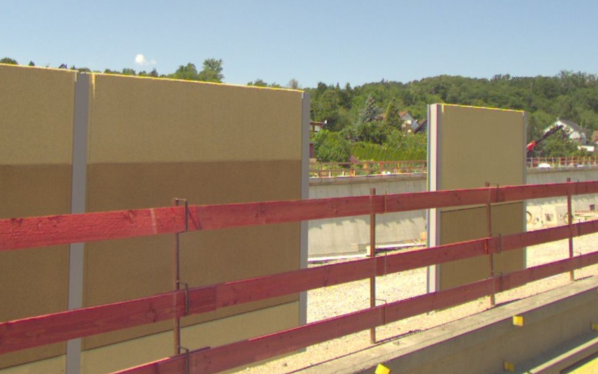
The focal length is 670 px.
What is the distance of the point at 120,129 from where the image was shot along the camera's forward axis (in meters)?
9.37

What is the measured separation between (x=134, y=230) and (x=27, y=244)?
1774mm

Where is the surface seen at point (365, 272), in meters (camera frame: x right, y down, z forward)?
(3.23, 4.18, 35.85)

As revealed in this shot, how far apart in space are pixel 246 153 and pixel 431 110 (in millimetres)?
6641

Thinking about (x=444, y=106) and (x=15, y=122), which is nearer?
(x=15, y=122)

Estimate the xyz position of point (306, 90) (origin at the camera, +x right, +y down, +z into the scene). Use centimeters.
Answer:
(11, -173, 1266)

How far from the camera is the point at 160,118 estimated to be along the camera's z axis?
9951 mm

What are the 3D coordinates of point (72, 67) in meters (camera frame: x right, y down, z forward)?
(-3.09, -1.57, 8.74)

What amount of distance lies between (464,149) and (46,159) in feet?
38.1

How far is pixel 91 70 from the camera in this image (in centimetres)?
897

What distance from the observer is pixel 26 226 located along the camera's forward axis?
821 centimetres

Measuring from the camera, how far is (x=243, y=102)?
11.4 meters

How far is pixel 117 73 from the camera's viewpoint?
9.27 metres

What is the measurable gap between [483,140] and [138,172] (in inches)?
438

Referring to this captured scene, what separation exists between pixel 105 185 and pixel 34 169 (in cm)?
114

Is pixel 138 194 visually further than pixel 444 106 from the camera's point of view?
No

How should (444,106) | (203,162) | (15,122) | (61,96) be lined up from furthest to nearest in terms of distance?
(444,106)
(203,162)
(61,96)
(15,122)

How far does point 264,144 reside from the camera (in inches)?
465

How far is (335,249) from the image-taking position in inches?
1930

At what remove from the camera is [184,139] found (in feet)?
34.0

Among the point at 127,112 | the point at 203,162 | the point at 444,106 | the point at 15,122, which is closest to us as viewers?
the point at 15,122

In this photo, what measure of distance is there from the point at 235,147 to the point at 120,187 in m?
2.49
